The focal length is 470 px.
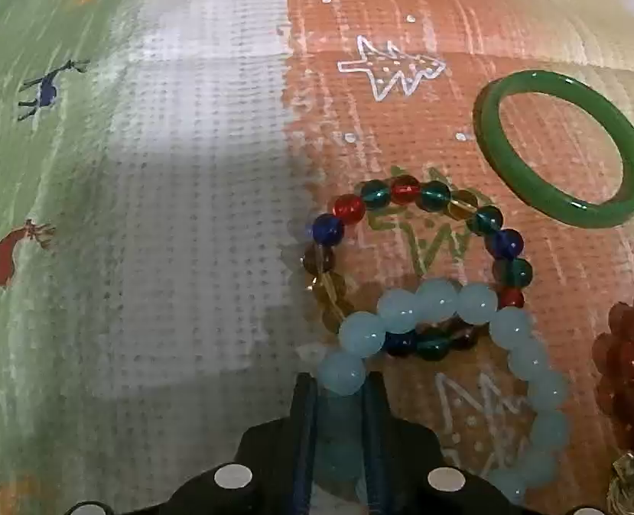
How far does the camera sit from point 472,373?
0.12 metres

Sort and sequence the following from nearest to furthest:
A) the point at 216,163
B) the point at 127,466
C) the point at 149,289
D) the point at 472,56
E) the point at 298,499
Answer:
the point at 298,499
the point at 127,466
the point at 149,289
the point at 216,163
the point at 472,56

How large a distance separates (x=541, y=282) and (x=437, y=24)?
4.97 inches

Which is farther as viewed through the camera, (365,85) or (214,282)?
(365,85)

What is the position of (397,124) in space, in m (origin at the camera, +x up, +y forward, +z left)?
(0.047, 0.160, -0.028)

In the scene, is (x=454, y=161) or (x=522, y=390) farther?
(x=454, y=161)

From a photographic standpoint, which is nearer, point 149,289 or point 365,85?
point 149,289

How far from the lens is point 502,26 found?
19.1 cm

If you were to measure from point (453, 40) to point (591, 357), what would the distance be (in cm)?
14.2

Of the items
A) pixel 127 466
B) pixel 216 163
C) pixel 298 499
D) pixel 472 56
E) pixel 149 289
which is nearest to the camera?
pixel 298 499

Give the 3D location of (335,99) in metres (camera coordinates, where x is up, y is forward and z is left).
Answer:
(0.058, 0.165, -0.006)

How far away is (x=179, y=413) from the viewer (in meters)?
0.12

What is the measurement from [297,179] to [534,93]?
4.22 inches

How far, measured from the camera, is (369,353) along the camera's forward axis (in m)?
0.12

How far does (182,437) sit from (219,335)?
1.17 inches

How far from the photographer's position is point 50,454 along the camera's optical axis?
108 millimetres

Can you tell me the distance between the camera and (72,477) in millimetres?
105

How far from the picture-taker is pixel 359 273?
0.13m

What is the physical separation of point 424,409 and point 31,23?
0.26m

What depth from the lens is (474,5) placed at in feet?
0.65

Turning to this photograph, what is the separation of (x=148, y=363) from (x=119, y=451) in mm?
26

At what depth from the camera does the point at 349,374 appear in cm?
11.6

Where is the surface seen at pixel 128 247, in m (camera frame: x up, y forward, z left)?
(0.003, 0.136, 0.058)
